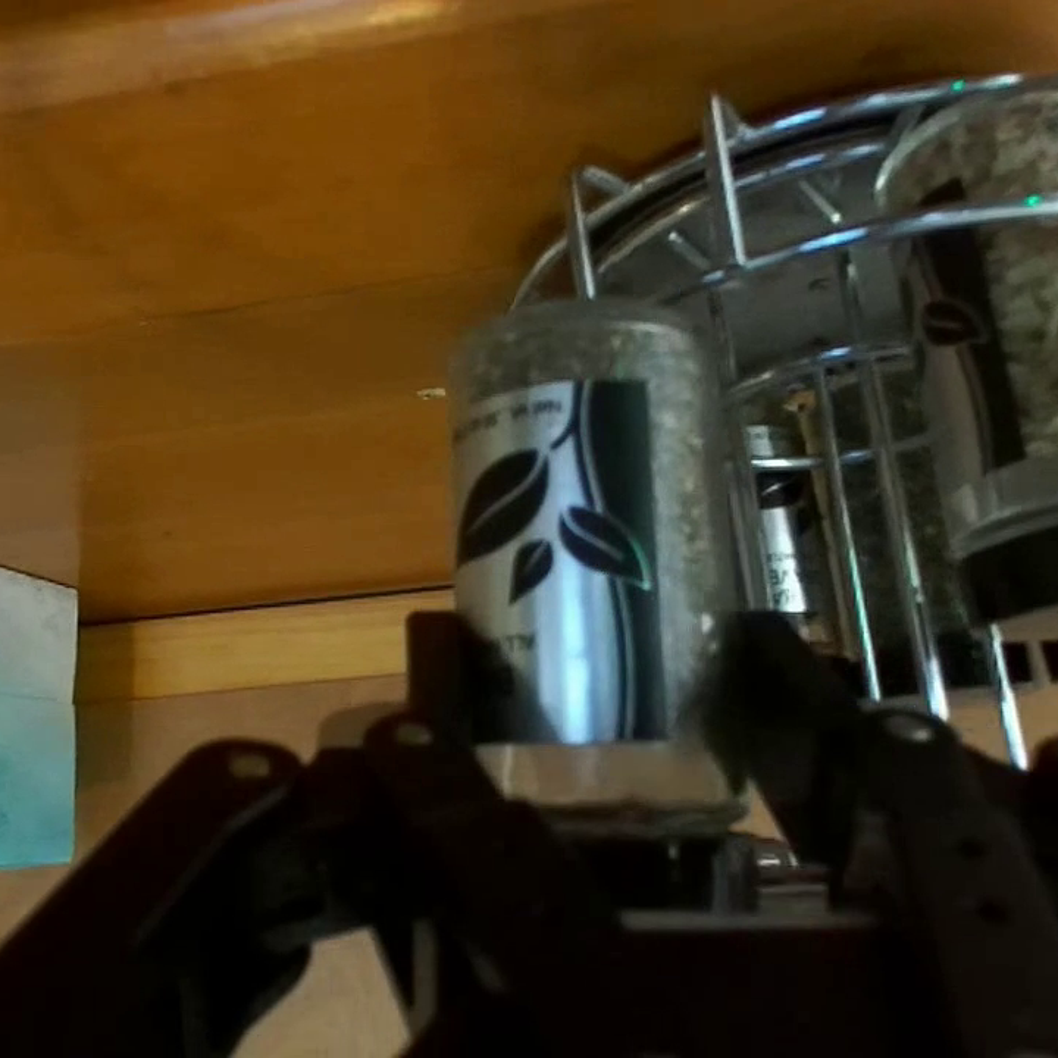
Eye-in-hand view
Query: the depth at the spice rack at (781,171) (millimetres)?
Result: 202 mm
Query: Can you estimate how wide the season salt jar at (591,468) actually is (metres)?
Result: 0.041 m
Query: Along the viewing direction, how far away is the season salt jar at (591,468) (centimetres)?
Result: 15.4 cm
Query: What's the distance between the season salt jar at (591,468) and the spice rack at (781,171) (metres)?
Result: 0.087 m
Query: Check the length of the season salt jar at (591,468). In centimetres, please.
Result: 7.2 cm
